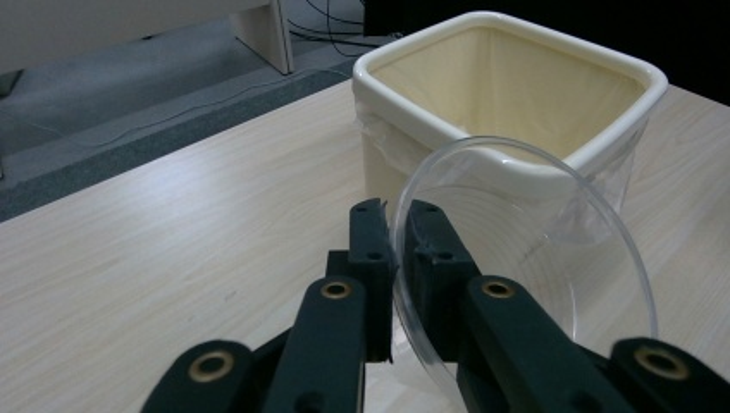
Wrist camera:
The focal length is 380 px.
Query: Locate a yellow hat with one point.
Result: I can't tell, because I don't see any yellow hat.
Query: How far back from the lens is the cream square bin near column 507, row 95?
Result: about 33.0 centimeters
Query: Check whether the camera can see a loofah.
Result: no
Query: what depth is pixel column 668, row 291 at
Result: about 30.3 centimeters
